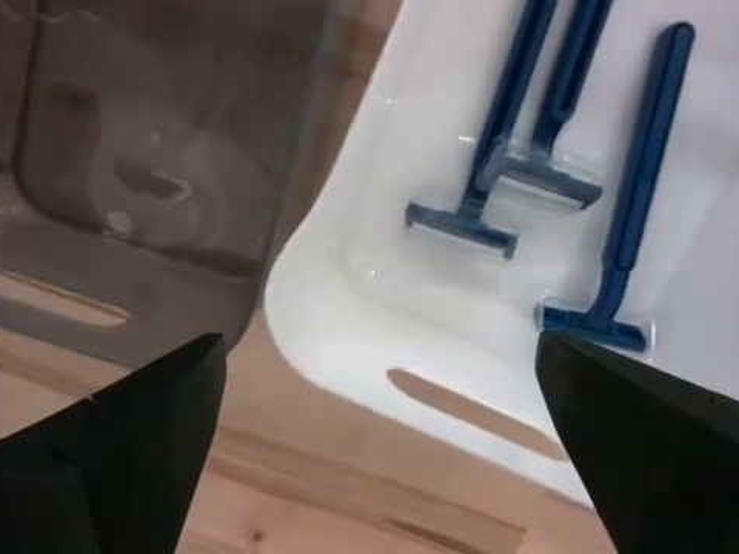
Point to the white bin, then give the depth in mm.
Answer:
[364, 330], 204 mm

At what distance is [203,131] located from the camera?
196 millimetres

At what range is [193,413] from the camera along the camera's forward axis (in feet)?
0.288

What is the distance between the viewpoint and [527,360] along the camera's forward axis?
0.205 metres

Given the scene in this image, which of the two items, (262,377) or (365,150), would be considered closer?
(365,150)

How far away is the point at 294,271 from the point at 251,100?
0.098 metres

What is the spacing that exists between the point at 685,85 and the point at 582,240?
65 millimetres

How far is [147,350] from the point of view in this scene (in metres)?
0.214

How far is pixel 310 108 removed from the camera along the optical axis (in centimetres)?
19.3

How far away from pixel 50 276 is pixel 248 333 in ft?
0.298

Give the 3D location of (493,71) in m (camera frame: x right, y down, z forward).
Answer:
(0.045, -0.076, 0.186)

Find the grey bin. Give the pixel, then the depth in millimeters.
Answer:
(88, 171), 201 millimeters

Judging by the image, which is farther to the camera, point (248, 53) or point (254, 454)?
point (254, 454)

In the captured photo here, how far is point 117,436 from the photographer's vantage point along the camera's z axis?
65mm

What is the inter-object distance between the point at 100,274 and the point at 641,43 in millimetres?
229

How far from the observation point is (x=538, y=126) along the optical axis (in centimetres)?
18.5

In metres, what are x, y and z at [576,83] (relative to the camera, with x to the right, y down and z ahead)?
(0.073, -0.068, 0.179)

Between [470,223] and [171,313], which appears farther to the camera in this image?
[171,313]

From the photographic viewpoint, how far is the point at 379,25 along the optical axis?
0.611ft
